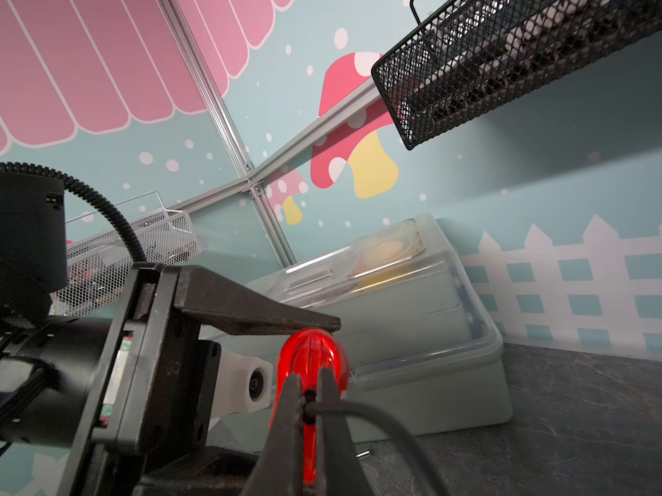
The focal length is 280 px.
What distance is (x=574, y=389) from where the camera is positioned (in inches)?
14.21

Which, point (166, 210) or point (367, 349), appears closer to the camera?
point (367, 349)

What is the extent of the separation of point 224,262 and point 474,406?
584 millimetres

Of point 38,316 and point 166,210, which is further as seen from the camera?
point 166,210

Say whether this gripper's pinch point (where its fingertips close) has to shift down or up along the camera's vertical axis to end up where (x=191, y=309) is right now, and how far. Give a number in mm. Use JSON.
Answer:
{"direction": "up", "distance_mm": 22}

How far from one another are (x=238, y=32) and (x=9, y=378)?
2.308ft

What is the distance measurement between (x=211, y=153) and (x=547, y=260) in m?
0.733

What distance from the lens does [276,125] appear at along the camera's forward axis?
2.106ft

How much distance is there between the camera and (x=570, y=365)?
38.9cm

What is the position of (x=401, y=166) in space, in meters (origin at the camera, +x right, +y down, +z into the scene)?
(0.120, -0.133, 0.494)

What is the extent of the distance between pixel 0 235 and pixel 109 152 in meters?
0.582

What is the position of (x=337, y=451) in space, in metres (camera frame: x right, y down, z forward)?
(0.001, 0.044, 0.066)

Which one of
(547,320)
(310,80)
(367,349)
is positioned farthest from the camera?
(310,80)

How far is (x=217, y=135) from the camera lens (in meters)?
0.728

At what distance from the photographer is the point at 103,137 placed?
0.553 m

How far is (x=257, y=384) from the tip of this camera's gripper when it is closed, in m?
0.139

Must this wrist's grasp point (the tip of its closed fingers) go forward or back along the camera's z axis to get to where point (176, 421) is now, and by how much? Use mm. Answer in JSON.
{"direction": "forward", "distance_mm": 34}

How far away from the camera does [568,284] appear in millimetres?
418

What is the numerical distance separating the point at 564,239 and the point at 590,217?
3.7cm

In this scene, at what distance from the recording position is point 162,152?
2.065ft

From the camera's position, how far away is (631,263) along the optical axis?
36.8cm

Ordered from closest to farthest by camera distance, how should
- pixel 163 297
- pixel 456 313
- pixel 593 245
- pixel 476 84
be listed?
pixel 163 297 < pixel 476 84 < pixel 456 313 < pixel 593 245

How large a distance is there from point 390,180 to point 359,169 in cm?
6.8

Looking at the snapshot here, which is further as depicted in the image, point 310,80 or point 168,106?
point 168,106

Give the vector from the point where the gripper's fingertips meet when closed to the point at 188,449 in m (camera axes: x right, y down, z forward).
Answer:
(-0.063, 0.046, 0.039)

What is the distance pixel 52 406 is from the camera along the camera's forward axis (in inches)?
4.37

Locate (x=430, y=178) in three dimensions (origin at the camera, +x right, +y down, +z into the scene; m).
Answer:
(0.161, -0.107, 0.473)
